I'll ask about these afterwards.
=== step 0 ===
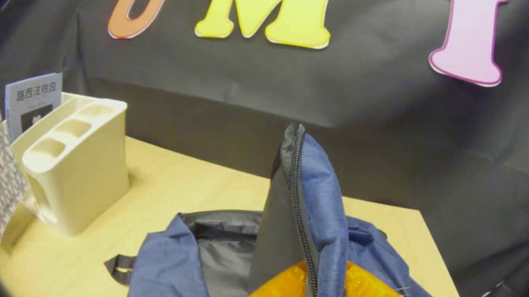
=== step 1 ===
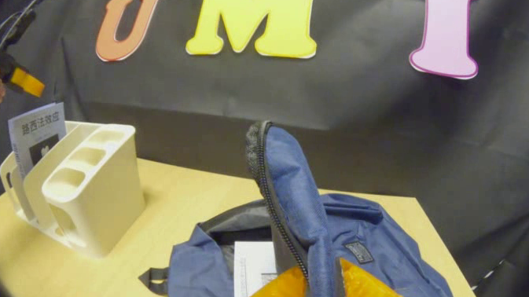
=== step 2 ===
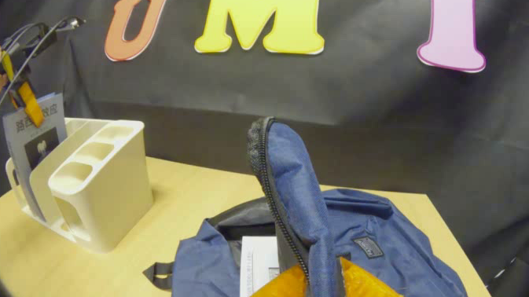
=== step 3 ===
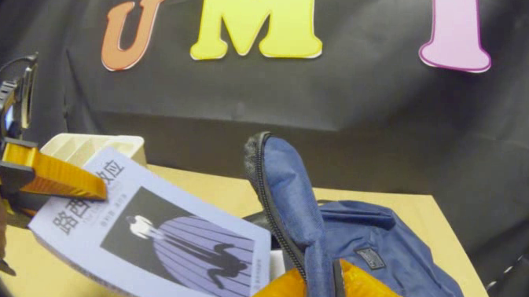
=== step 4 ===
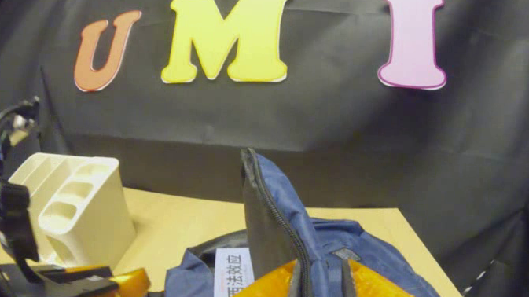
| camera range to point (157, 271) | 40.2 cm |
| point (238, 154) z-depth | 65.3 cm |
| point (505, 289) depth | 41.0 cm |
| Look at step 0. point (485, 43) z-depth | 33.4 cm |
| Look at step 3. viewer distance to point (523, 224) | 39.7 cm |
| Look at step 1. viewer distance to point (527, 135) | 38.5 cm |
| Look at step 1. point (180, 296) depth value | 28.1 cm |
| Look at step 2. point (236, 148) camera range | 69.4 cm |
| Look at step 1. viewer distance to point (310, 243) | 12.4 cm |
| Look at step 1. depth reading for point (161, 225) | 47.5 cm |
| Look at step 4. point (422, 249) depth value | 44.5 cm |
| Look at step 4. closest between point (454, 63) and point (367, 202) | point (454, 63) |
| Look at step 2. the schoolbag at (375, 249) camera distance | 32.3 cm |
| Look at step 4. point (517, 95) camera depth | 40.5 cm |
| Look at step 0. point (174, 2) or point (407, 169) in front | point (407, 169) |
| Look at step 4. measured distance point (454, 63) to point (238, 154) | 59.0 cm |
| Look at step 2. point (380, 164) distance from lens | 58.0 cm |
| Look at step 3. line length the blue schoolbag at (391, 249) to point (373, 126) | 30.7 cm |
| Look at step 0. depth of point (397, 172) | 51.9 cm |
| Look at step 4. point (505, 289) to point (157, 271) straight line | 96.6 cm |
